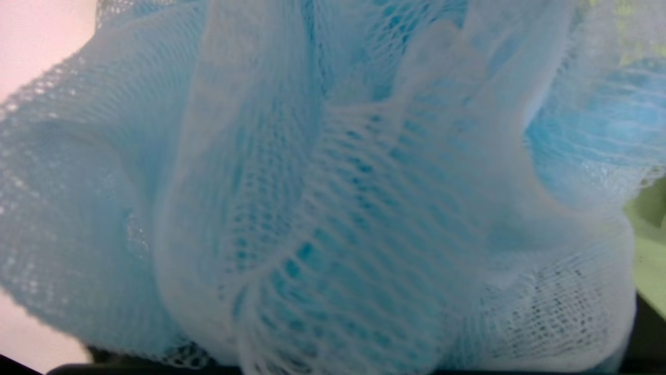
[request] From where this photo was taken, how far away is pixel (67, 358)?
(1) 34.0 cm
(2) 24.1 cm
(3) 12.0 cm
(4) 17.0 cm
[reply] 2
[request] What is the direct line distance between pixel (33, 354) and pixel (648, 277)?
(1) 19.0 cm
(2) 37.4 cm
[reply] 2
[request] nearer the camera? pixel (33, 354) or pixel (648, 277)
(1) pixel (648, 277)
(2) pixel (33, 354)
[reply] 1
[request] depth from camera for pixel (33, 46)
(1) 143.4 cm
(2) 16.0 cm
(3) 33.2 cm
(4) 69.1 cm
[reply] 2
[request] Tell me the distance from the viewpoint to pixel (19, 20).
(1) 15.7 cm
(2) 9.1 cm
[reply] 1
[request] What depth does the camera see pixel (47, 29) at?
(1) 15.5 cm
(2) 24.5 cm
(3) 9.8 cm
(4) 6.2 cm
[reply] 1
